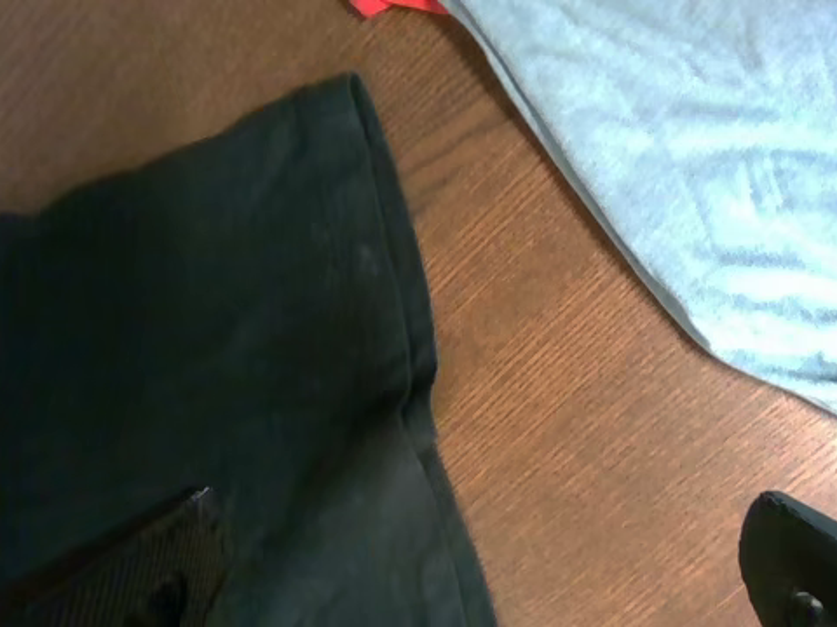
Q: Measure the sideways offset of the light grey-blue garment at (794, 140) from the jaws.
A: 11.4 cm to the right
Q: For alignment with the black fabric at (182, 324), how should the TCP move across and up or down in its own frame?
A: 13.3 cm to the left / 3.8 cm down
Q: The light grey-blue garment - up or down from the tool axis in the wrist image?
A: Up
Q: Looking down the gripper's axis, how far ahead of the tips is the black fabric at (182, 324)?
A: About 15.2 cm
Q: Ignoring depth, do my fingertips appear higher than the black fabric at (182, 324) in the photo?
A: No
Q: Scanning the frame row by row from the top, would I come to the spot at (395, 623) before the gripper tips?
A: No
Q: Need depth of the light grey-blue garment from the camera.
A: About 20.6 cm
